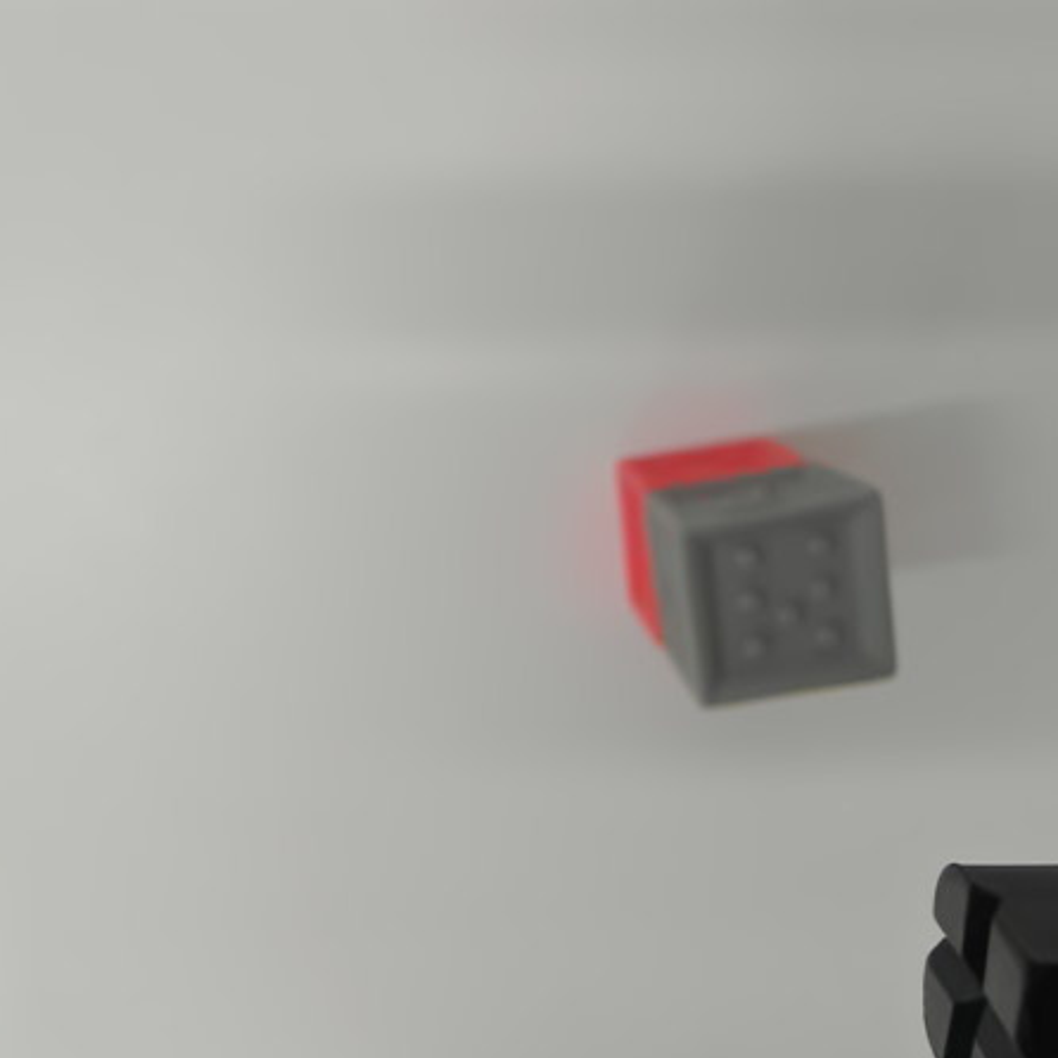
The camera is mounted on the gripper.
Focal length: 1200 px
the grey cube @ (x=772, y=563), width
around 6.4 centimetres
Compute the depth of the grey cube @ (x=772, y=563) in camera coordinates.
around 32.9 centimetres
